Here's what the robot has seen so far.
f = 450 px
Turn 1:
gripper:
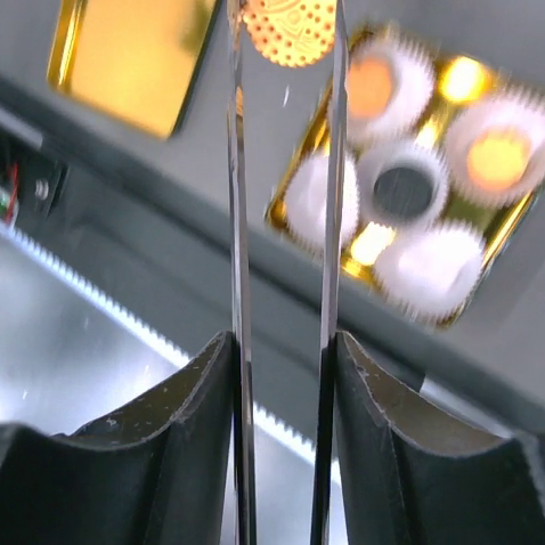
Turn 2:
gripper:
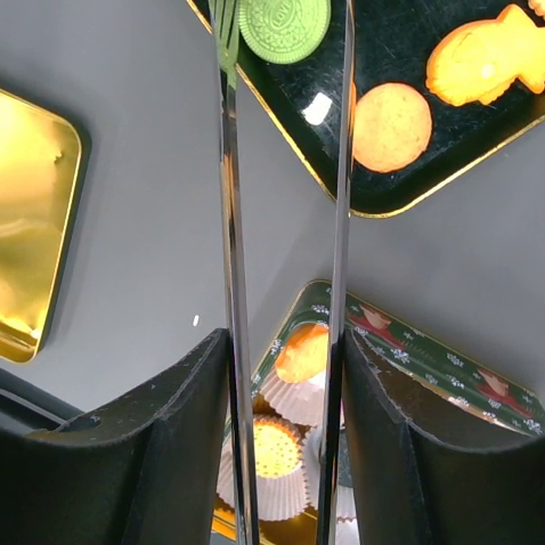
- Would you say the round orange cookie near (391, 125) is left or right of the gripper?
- Right!
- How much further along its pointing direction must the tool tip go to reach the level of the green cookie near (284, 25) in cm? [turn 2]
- 15.1 cm along the approach axis.
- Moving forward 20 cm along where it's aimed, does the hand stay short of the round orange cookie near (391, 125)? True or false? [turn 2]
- false
